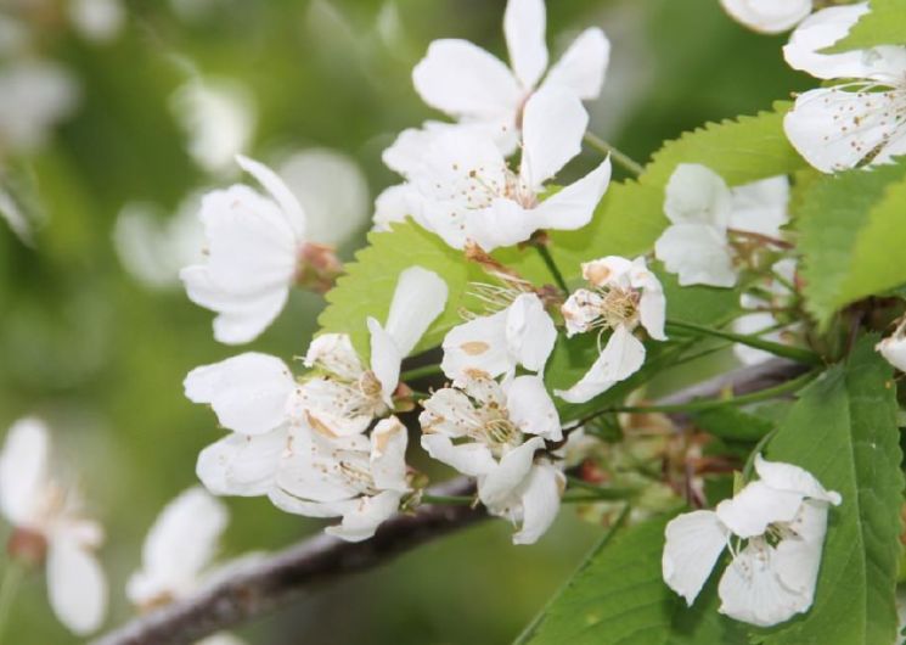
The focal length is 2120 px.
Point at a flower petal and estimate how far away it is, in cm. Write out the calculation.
Location: (245, 391)
Endpoints: (185, 383), (288, 397)
Apparent size = √((288 - 185)² + (397 - 383)²) = 104 px
Physical size ≈ 1.2 cm
Distance = focal length · physical size / apparent size = 2120 · 1.2 / 104 = 24.5 cm
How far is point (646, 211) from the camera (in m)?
0.253
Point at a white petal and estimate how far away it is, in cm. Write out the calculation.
Location: (842, 127)
Endpoints: (786, 132), (899, 122)
Apparent size = √((899 - 786)² + (132 - 122)²) = 113 px
Physical size ≈ 1.3 cm
Distance = focal length · physical size / apparent size = 2120 · 1.3 / 113 = 24.4 cm
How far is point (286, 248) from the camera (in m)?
0.274
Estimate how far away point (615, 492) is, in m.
0.270
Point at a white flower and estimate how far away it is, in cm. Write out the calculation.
Location: (491, 188)
Endpoints: (382, 214), (608, 158)
Apparent size = √((608 - 382)² + (214 - 158)²) = 233 px
Physical size ≈ 2.7 cm
Distance = focal length · physical size / apparent size = 2120 · 2.7 / 233 = 24.6 cm
